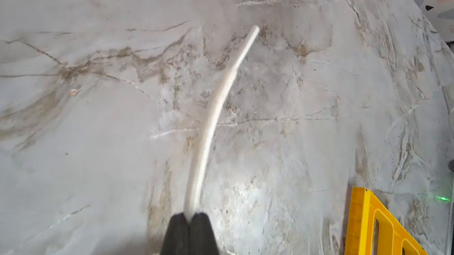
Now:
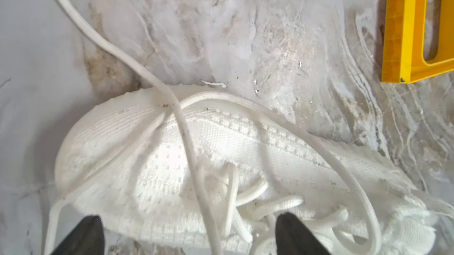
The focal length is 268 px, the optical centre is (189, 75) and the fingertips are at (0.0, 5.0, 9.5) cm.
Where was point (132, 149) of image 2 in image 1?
out of view
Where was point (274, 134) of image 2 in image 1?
out of view
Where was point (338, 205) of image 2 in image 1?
out of view
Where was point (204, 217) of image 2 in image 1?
out of view
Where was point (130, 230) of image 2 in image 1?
out of view
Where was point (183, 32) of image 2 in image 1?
[221, 203]
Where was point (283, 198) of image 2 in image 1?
out of view
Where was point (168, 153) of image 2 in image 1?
out of view
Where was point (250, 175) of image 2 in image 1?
out of view
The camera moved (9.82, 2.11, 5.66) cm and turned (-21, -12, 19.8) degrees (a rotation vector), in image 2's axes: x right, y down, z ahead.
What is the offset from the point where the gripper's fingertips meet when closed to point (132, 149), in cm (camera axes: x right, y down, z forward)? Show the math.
Match in image 1: out of view, so can't triangulate
Depth by eye ~ 14.3 cm
Right of the camera ~ -3.0 cm
Down from the camera ~ 3.7 cm
From the fingertips = (right, down, depth) - fingertips = (-3.0, 3.7, 14.3) - (0.0, 5.0, 9.5) = (-3.0, -1.3, 4.8) cm
Between the fingers? no
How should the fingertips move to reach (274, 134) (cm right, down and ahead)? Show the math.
Match in image 1: out of view, so can't triangulate
Depth by eye ~ 15.8 cm
Right of the camera ~ 5.1 cm
Down from the camera ~ 3.2 cm
From the fingertips = (right, down, depth) - fingertips = (5.1, 3.2, 15.8) - (0.0, 5.0, 9.5) = (5.1, -1.8, 6.3) cm
Between the fingers? no
